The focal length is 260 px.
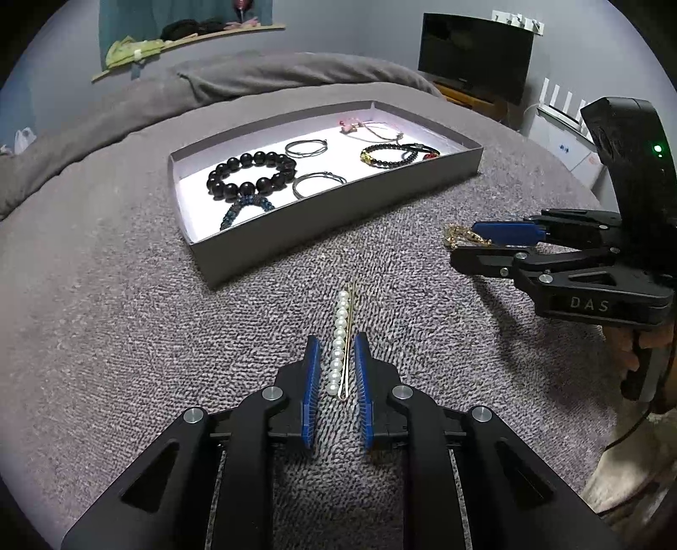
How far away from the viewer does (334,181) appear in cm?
22.5

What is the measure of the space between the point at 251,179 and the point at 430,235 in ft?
0.561

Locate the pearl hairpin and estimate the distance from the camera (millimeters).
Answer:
(342, 344), 122 millimeters

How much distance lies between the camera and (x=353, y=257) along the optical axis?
0.161 meters

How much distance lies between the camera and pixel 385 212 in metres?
0.192

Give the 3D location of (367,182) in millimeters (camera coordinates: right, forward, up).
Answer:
(19, 164, 64)

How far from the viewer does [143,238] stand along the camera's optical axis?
0.588ft

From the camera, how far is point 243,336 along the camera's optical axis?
4.91 inches

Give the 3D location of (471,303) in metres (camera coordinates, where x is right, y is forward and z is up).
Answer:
(0.082, 0.144, -0.014)

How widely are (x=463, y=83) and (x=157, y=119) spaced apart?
1.447 meters

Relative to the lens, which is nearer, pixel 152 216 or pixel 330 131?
pixel 152 216

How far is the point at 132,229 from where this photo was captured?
0.188 m

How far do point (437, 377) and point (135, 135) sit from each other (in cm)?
73.8

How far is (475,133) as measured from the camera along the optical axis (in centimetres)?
36.0

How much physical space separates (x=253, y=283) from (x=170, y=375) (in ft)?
0.233

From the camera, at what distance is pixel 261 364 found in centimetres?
11.6

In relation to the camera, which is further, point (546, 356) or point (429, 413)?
point (546, 356)
